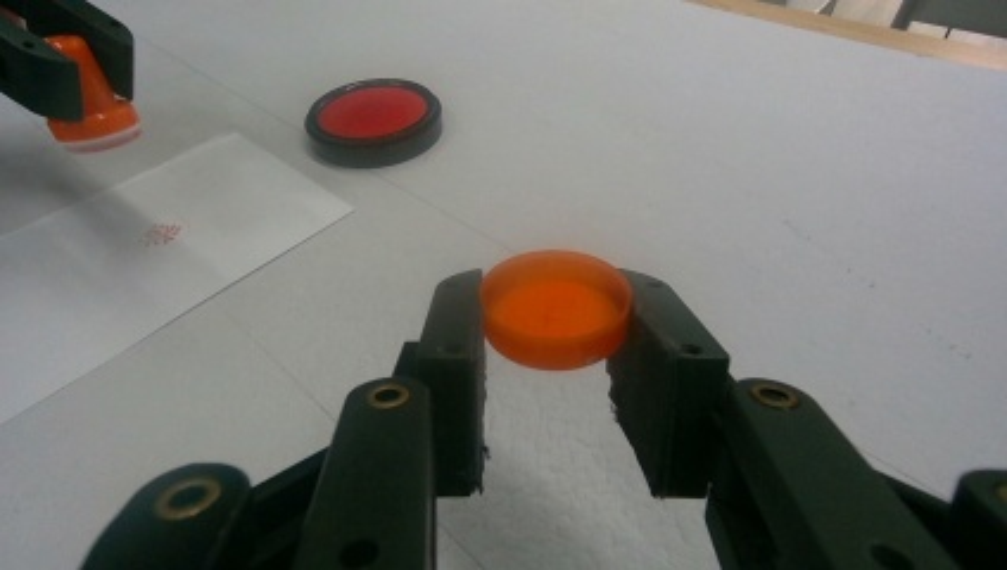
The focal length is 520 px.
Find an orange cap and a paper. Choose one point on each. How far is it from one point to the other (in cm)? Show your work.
Orange cap: at (110, 124), depth ≈ 17.4 cm
Paper: at (131, 255), depth ≈ 21.2 cm
Offset in the image plane ≈ 4.7 cm
Depth offset = 21.2 − 17.4 = 3.8 cm
Total distance = √(offset in the image plane² + depth offset²) = √(4.7² + 3.8²) = 6.0 cm
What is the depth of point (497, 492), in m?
0.141
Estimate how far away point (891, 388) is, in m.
0.159
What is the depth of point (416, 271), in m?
0.200
